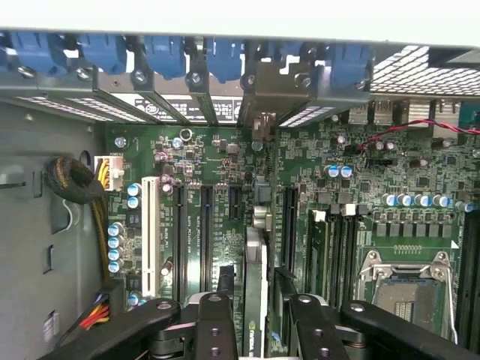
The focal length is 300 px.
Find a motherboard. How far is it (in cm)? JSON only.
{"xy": [367, 213], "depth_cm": 22.7}
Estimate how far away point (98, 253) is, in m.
0.22
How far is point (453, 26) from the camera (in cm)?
6.9
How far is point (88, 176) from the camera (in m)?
0.18
